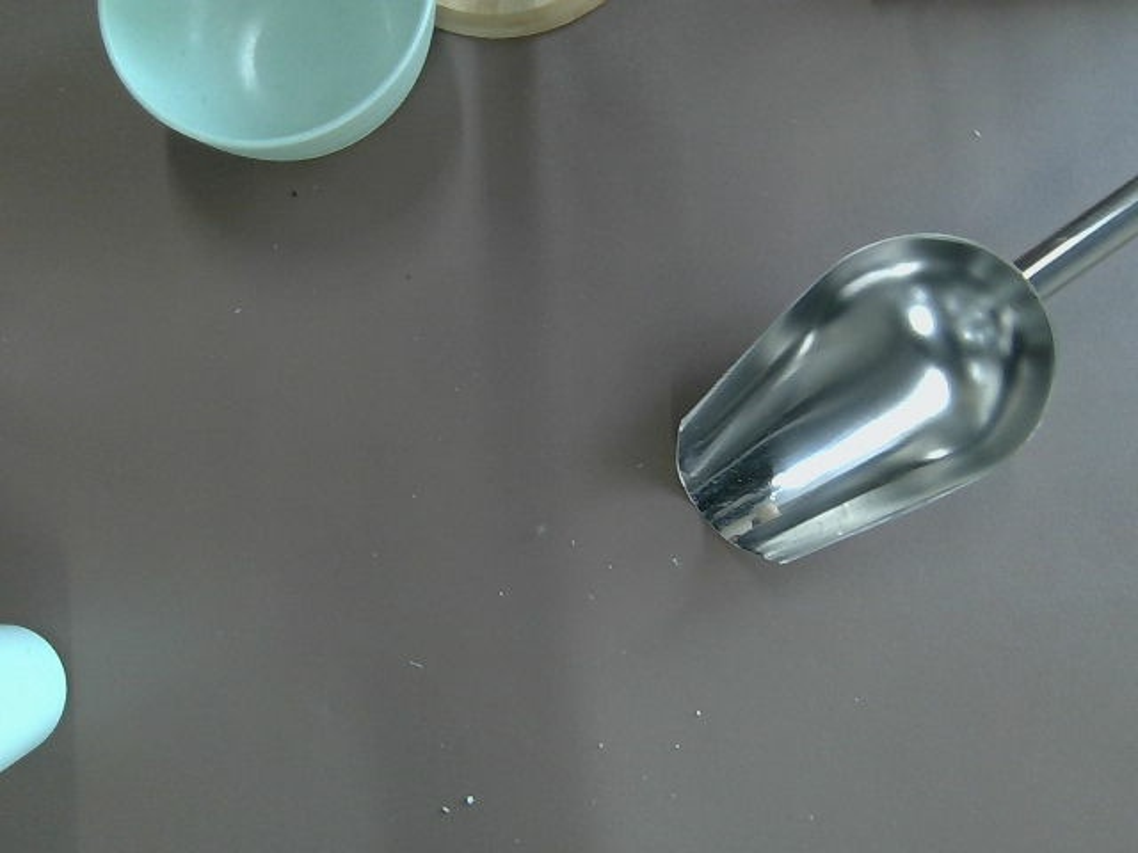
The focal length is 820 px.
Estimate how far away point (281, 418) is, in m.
0.362
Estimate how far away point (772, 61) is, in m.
0.361
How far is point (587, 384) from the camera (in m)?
0.355
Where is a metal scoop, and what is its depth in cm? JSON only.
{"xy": [872, 400], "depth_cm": 31.9}
